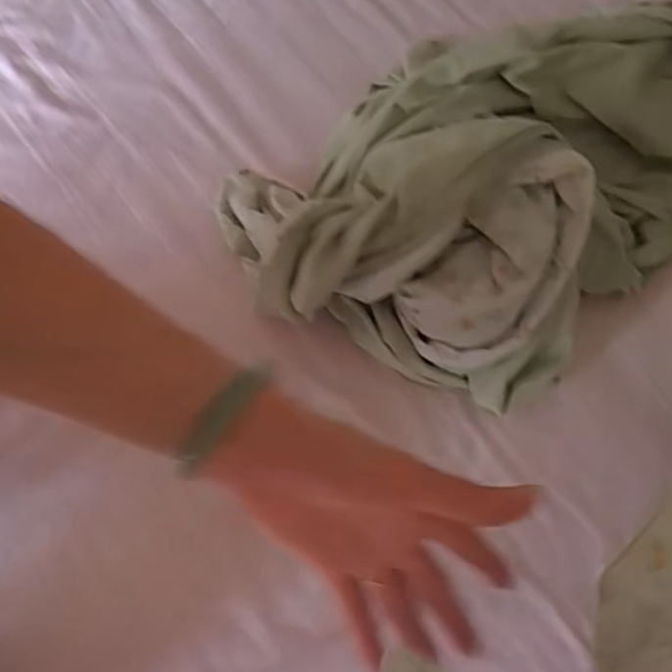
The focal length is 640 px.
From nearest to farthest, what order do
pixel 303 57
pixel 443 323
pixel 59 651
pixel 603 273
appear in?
pixel 443 323 → pixel 603 273 → pixel 59 651 → pixel 303 57

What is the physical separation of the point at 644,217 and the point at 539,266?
0.501 feet

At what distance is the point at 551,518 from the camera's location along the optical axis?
53.0 centimetres

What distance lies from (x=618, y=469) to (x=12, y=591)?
0.53m

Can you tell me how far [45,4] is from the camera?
74.7 cm

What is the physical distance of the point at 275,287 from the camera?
1.785ft

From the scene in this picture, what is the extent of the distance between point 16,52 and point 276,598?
24.42 inches

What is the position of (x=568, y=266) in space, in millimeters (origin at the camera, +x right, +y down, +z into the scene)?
(173, -51, 456)

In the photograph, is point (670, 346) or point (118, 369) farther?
point (670, 346)

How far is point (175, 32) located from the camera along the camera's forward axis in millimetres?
722

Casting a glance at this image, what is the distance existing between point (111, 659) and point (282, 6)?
663mm

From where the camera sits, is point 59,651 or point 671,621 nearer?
point 671,621

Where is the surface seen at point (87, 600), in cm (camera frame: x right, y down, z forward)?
(-20.2, 22.0, 57.3)

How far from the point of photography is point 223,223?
0.61 metres

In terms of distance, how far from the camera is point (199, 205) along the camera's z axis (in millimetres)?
663

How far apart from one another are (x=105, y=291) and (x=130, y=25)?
54.5 cm

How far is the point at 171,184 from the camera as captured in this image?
671 millimetres

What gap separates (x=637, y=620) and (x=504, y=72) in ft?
1.43

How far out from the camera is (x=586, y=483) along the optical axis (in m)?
0.54

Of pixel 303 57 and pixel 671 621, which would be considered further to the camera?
pixel 303 57

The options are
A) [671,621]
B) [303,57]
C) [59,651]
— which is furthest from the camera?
[303,57]

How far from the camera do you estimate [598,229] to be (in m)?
0.51

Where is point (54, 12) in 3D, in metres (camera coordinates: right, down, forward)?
(-0.300, -0.352, 0.740)
